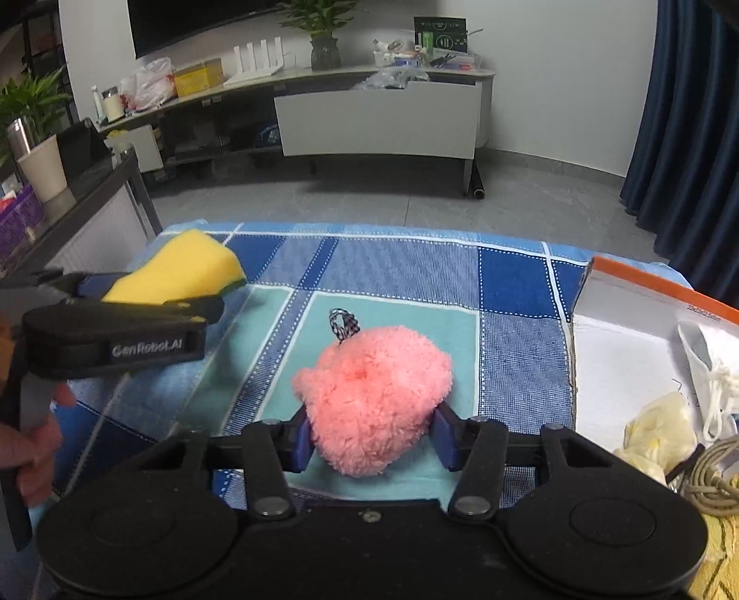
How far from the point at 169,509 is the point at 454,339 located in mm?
183

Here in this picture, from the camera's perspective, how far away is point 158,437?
0.17m

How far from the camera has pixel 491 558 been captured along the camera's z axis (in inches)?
1.68

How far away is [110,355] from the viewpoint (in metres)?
0.11

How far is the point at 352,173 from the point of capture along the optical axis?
126.6 centimetres

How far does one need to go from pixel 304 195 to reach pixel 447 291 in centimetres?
107.3

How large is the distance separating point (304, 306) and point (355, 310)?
36mm

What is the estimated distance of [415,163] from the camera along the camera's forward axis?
1305mm

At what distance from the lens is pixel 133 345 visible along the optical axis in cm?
12.1

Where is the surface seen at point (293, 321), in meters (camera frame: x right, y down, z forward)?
(-0.053, -0.002, 0.226)

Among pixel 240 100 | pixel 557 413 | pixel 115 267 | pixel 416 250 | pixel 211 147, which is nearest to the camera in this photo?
pixel 557 413

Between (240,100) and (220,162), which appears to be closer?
(240,100)

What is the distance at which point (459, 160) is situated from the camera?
128.3cm

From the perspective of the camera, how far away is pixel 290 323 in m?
0.23

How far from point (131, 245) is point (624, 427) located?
0.74 m

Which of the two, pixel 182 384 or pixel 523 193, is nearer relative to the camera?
pixel 182 384

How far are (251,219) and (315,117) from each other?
1.351ft

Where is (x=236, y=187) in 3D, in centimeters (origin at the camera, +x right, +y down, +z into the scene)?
(-56.3, -56.8, 127.6)

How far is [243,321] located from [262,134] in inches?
45.49

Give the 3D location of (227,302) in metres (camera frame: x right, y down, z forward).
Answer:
(-0.109, -0.016, 0.243)

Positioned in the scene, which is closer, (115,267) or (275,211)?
(115,267)

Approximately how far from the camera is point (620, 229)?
1.00 m

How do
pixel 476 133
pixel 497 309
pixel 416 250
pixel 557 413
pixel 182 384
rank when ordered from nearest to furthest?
pixel 557 413 < pixel 182 384 < pixel 497 309 < pixel 416 250 < pixel 476 133
